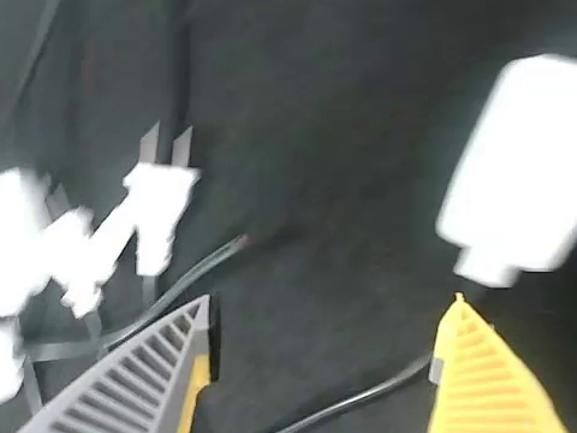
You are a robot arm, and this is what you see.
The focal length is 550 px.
How much more depth does the loose plugs near (156,199) have than pixel (483,10)? Roughly is fine. Reply in plain English. -> The loose plugs near (156,199) is farther by 2 in.
Could you figure out which of pixel (320,334) and pixel (48,101) is farther away? Reply in plain English. -> Farther: pixel (48,101)
Tell me how far it is between pixel (341,401) and the loose plugs near (156,199). Roughly is fine. Reply in plain English. -> It comes to 4 in.
How far off is pixel (346,272) from whoever took this picture? Roughly is fine. Reply in plain English. -> It's 7 in away.
How much distance separates the camera from pixel (298,351)? Roughly is fine. Reply in plain English. -> That's 7 in.
If I drew a straight line from pixel (216,427) to pixel (320,334), how long would it be? Roughly is fine. Reply in plain English. -> 2 in
How far back from the lens is pixel (216,427)? Roughly is fine. Reply in plain English. -> The depth is 8 in.
